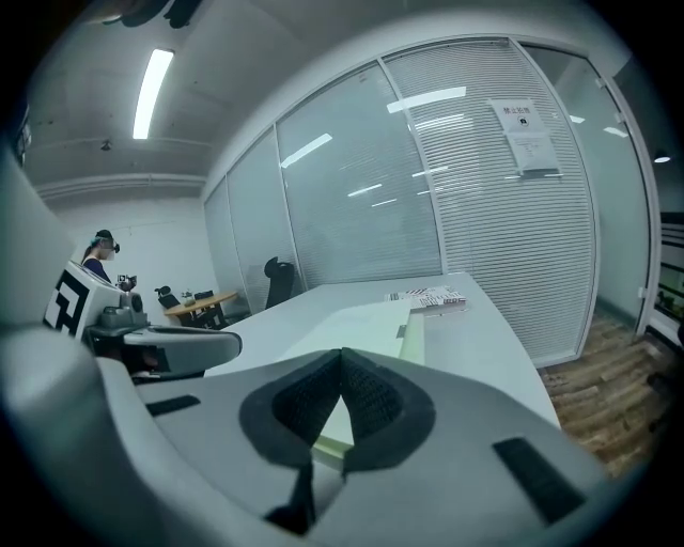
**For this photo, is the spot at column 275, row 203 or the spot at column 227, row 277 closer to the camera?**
The spot at column 275, row 203 is closer.

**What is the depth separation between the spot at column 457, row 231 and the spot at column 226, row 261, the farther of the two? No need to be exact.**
It's 137 cm deeper.

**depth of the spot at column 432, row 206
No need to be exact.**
It's roughly 80 cm from the lens.

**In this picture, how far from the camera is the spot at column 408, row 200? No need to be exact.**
Roughly 85 cm from the viewpoint.

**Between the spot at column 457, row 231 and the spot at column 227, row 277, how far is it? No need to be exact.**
283 cm or so.

